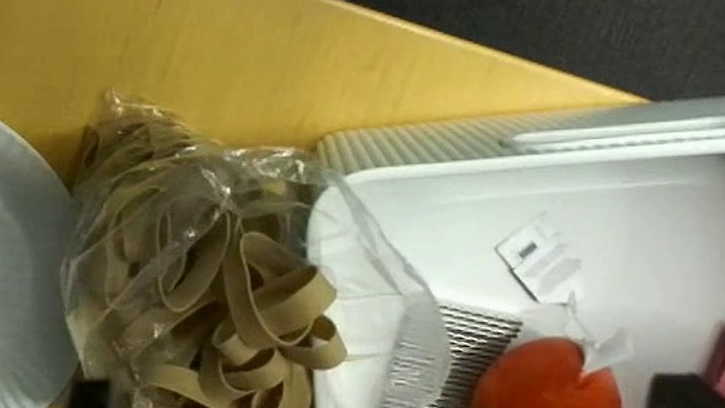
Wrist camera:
Query: How far into the scene is the spot at (569, 229), counting from the camera (centimetres)? A rough figure will do.
Result: 56
Query: Can you tell how far the spot at (66, 145) is from the camera (centimetres)? A rough figure will do.
Result: 54
Query: Compare the depth of the spot at (229, 163) and the spot at (192, 25); which is closer to the camera?
Result: spot at (229, 163)
Query: Tell me the distance from the viewpoint to the spot at (655, 338). (Unit: centimetres) A rough figure will do.
Result: 58
Query: Depth reading at the spot at (89, 258) (centimetres)? A rough figure will do.
Result: 39
Query: camera to the spot at (255, 202) distance pls
(Unit: centimetres) A rough figure will do.
Result: 39
Query: how far the spot at (655, 338) from the spot at (229, 163)
(Unit: centimetres) A rough figure will do.
Result: 29
Query: How far do you reckon the spot at (66, 145) is from the spot at (255, 202) (centimetres)? A rough figure will do.
Result: 20
